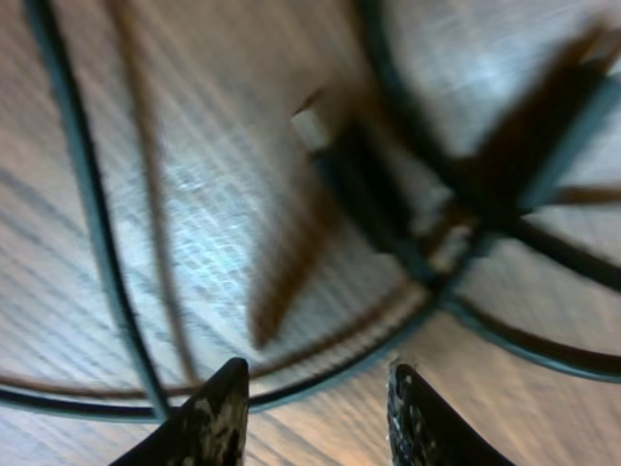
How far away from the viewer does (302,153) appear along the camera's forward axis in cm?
7.7

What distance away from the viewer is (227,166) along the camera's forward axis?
3.14 inches

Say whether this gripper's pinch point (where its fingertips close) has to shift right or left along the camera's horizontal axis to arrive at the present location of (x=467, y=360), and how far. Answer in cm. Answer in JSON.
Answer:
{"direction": "right", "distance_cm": 3.5}

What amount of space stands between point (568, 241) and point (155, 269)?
8.5 cm

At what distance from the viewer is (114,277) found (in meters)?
0.095

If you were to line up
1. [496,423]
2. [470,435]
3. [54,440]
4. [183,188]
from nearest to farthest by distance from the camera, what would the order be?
[470,435], [183,188], [496,423], [54,440]

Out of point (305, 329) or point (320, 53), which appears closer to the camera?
point (320, 53)

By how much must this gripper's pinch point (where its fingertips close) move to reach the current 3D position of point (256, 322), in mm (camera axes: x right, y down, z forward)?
(-15, -13, 3)

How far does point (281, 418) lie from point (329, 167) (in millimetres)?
73

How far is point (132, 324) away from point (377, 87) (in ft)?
0.254

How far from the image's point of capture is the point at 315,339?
0.099 m

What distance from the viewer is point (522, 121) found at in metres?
0.070

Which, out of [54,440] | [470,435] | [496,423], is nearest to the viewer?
[470,435]

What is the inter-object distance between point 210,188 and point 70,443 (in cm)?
10.1

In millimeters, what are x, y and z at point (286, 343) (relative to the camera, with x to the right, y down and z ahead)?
(-6, 26, 100)

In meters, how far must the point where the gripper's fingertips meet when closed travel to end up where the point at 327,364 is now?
0.007

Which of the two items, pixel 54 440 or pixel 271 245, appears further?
pixel 54 440

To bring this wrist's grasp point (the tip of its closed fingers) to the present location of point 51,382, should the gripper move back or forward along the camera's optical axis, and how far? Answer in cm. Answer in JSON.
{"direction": "forward", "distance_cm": 2.0}

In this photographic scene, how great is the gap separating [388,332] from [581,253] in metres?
0.043

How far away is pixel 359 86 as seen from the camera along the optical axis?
2.77 inches

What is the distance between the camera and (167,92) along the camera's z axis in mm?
74

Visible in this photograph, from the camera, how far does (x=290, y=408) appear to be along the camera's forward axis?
4.38 inches

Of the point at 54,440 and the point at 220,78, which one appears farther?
the point at 54,440

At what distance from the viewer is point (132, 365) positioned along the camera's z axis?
10.9 centimetres

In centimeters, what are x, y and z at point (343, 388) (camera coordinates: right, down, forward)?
(0.8, 3.9, 10.6)

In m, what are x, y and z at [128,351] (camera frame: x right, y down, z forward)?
(-0.045, 0.029, 0.106)
